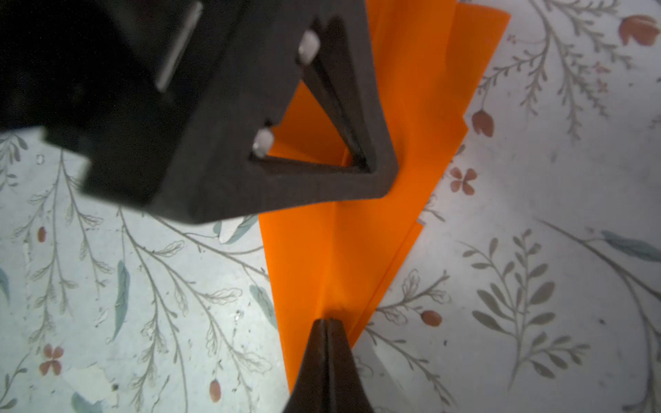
Q: to point at the orange paper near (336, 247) how must the gripper move in left right and up down
A: Just 0.4 cm to the right and 2.4 cm up.
Q: What's the forward offset of the orange paper from the fingertips along the tool axis?
A: 2.2 cm along the approach axis.
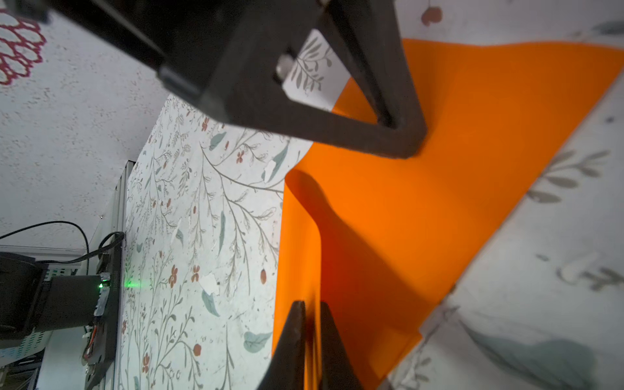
Q: to point at the thin bright orange paper sheet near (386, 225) how must the gripper move in left right and up down
A: Just 3.4 cm to the right and 3.2 cm up.
Q: What's the forward offset of the thin bright orange paper sheet from the fingertips along the tool axis?
A: 1.6 cm along the approach axis.
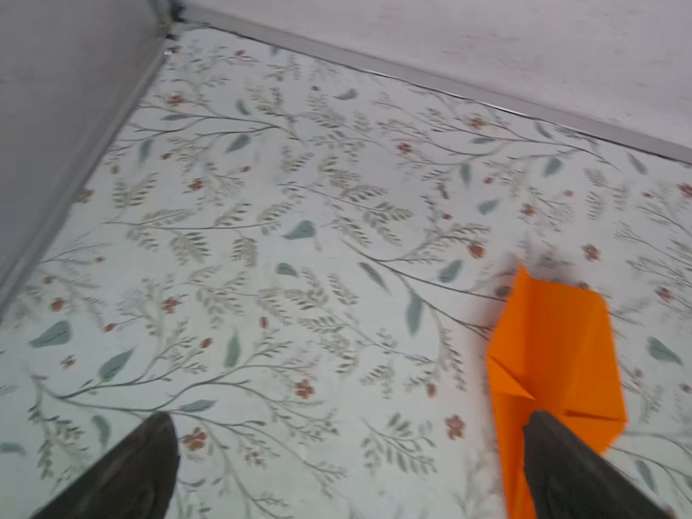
Q: What's the forward offset of the orange paper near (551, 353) from the fingertips along the tool axis?
A: 16.3 cm along the approach axis.
